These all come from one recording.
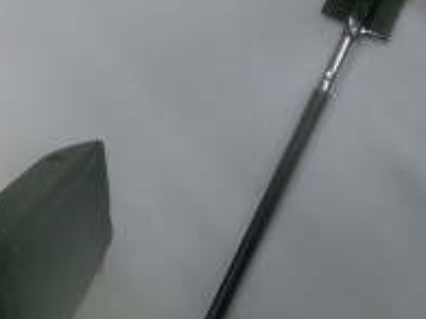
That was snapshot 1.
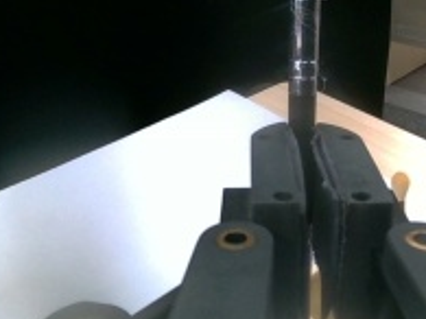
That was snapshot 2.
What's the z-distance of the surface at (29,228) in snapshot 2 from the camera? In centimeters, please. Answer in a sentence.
Its depth is about 49.3 centimeters.

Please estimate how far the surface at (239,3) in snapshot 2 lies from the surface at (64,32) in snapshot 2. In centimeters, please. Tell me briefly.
About 36.8 centimeters, straight-line.

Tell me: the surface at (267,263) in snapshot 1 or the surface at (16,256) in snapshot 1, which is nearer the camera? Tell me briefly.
The surface at (16,256) in snapshot 1, I think.

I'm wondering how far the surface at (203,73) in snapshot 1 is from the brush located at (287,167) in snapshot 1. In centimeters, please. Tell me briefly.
4.6 centimeters or so.

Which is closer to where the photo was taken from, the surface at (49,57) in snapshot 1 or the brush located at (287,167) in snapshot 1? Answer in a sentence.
The brush located at (287,167) in snapshot 1 is closer to the camera.

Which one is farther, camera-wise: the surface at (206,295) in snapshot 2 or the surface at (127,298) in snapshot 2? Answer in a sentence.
I'd go with the surface at (127,298) in snapshot 2.

